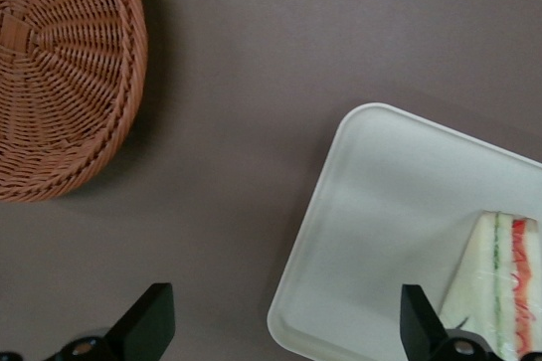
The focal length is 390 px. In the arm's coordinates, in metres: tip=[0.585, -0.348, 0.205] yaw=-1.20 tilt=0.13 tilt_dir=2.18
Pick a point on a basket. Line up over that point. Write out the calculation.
Basket: at (58, 61)
Going straight down, the gripper lands at: (332, 180)
Error right in the image ≈ -0.250 m
Error up in the image ≈ 0.110 m
Image right, in the arm's axes = (cos(yaw), sin(yaw)) = (cos(-1.20), sin(-1.20)) = (0.362, -0.932)
Image up, in the arm's axes = (-sin(yaw), cos(yaw)) = (0.932, 0.362)
Move = error right × image right + error up × image up = -0.250 × (0.362, -0.932) + 0.110 × (0.932, 0.362) = (0.012, 0.273) m
Goal = tip + move = (0.585, -0.348) + (0.012, 0.273) = (0.597, -0.075) m
Length of the move = √(0.012² + 0.273²) = 0.273 m
Lined up before moving (within 0.02 m)? 0.273 ≥ 0.02, so no
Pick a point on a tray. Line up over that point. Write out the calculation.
Tray: at (397, 210)
Going straight down, the gripper lands at: (332, 180)
Error right in the image ≈ 0.060 m
Error up in the image ≈ -0.028 m
Image right, in the arm's axes = (cos(yaw), sin(yaw)) = (cos(-1.20), sin(-1.20)) = (0.362, -0.932)
Image up, in the arm's axes = (-sin(yaw), cos(yaw)) = (0.932, 0.362)
Move = error right × image right + error up × image up = 0.060 × (0.362, -0.932) + (-0.028) × (0.932, 0.362) = (-0.004, -0.066) m
Goal = tip + move = (0.585, -0.348) + (-0.004, -0.066) = (0.581, -0.414) m
Length of the move = √((-0.004)² + (-0.066)²) = 0.066 m
Lined up before moving (within 0.02 m)? 0.066 ≥ 0.02, so no
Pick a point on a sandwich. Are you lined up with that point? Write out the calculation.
Sandwich: at (500, 279)
Going straight down, the gripper lands at: (332, 180)
Error right in the image ≈ 0.139 m
Error up in the image ≈ -0.067 m
Image right, in the arm's axes = (cos(yaw), sin(yaw)) = (cos(-1.20), sin(-1.20)) = (0.362, -0.932)
Image up, in the arm's axes = (-sin(yaw), cos(yaw)) = (0.932, 0.362)
Move = error right × image right + error up × image up = 0.139 × (0.362, -0.932) + (-0.067) × (0.932, 0.362) = (-0.012, -0.154) m
Goal = tip + move = (0.585, -0.348) + (-0.012, -0.154) = (0.573, -0.502) m
Length of the move = √((-0.012)² + (-0.154)²) = 0.154 m
Lined up (within 0.02 m)? 0.154 ≥ 0.02, so no
